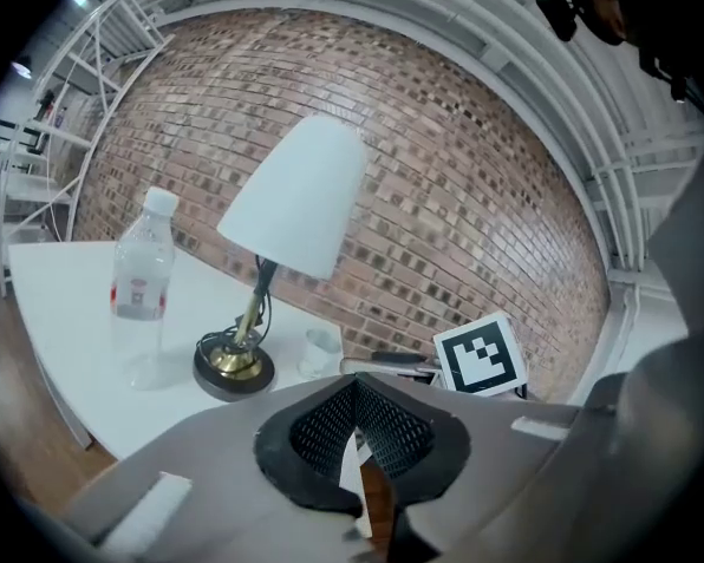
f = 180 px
Q: Need the farther of the lamp at (299,200) and the spot at (279,372) from the camera.
1. the spot at (279,372)
2. the lamp at (299,200)
A: 1.
Q: dist the spot at (360,421) to the lamp at (299,200)?
1. 307 millimetres
2. 189 millimetres
3. 497 millimetres
4. 804 millimetres
A: 2.
Q: Which of the spot at (360,421) and the spot at (458,373) is at the front, depth-wise?
1. the spot at (360,421)
2. the spot at (458,373)
A: 1.
Q: Order the spot at (314,408) and the spot at (195,231) by distance to the camera: which is closest?
1. the spot at (195,231)
2. the spot at (314,408)
A: 2.
Q: From the camera, how far is the spot at (228,149)?
1. 976 millimetres
2. 512 millimetres
3. 269 millimetres
A: 2.
Q: depth of the spot at (227,164)
1. 320 millimetres
2. 524 millimetres
3. 196 millimetres
A: 2.
Q: How far is the spot at (458,373) away from the spot at (279,372)?
1. 297 millimetres
2. 164 millimetres
A: 1.
